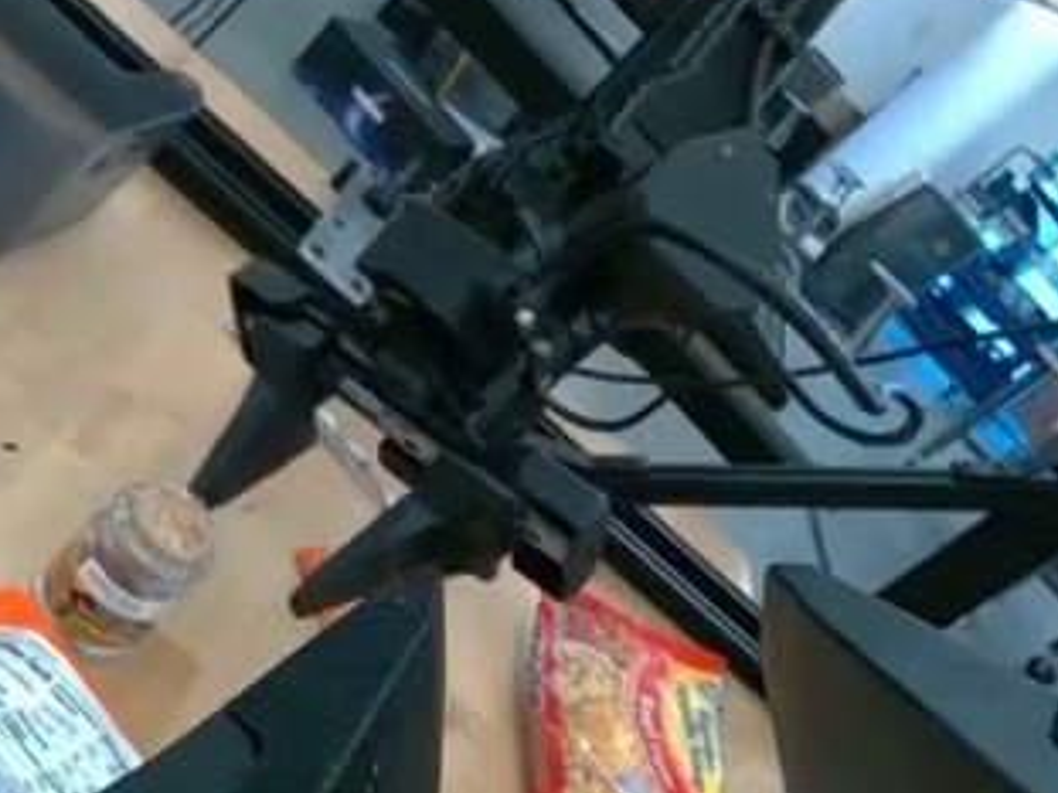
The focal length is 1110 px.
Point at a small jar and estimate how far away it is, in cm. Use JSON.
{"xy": [127, 570], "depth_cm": 35.2}
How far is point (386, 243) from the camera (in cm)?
38.1
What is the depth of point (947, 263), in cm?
462.0
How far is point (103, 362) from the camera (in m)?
0.48
